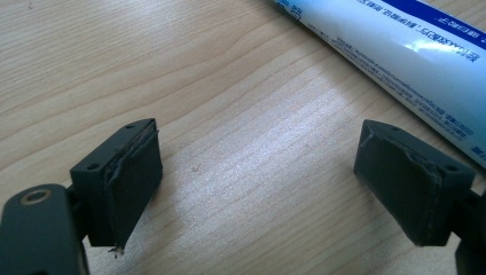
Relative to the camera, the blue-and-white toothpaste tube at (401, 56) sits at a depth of 4.0 in.
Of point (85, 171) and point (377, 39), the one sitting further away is point (377, 39).
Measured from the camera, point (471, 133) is 3.7 in away.
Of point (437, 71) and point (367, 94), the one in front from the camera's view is point (437, 71).
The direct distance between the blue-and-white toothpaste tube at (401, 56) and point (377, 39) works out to 0.5 in.
